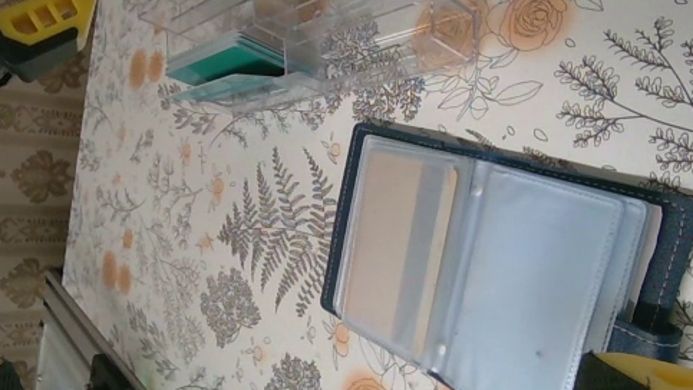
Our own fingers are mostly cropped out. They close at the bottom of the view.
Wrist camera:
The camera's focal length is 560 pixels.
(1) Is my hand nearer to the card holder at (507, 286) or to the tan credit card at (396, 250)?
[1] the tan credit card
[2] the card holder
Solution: [2]
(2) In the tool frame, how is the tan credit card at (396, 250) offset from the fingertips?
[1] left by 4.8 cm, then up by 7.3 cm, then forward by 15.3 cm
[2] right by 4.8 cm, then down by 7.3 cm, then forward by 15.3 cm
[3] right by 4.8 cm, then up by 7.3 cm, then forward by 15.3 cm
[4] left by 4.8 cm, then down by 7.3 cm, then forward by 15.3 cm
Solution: [2]
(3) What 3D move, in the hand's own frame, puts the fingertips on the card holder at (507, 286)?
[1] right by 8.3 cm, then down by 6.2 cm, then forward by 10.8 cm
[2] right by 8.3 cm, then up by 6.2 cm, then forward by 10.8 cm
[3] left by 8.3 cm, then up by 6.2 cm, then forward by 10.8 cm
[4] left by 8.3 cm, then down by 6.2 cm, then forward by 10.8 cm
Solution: [1]
